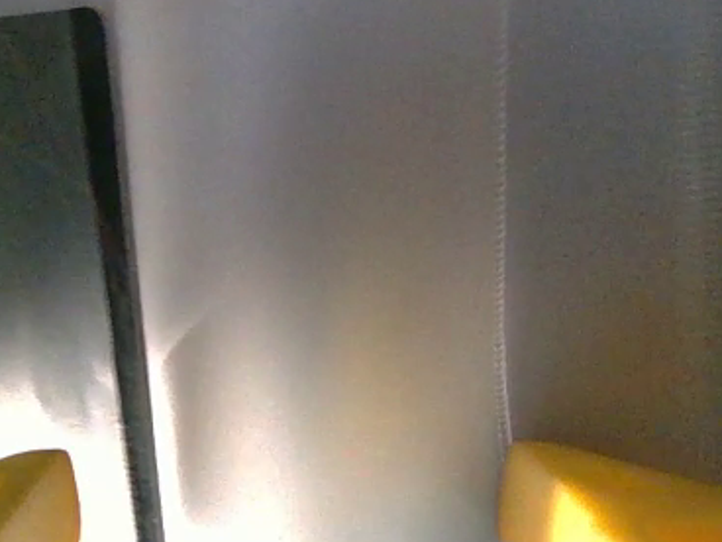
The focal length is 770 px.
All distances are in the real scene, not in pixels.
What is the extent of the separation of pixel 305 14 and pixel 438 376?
0.149 feet

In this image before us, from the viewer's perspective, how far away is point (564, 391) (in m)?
0.09

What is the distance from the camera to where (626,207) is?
8.7 cm

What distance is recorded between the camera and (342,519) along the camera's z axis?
0.10 meters

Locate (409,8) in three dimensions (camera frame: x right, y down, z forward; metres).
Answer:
(0.005, -0.029, 0.083)

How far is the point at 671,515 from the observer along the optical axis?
7.7 cm

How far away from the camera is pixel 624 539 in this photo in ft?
0.24

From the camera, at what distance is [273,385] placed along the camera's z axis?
0.10m

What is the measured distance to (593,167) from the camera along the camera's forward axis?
0.09m

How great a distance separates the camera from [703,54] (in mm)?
81

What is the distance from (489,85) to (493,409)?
0.127 feet

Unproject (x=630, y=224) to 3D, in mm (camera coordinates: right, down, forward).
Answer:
(29, -5, 87)

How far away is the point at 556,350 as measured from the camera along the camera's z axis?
9.3cm

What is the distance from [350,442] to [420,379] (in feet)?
0.04

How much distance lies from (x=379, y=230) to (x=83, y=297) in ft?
0.14

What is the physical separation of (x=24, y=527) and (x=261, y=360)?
3.4cm

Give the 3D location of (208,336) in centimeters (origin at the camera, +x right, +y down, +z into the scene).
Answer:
(-2.0, 0.8, 9.9)
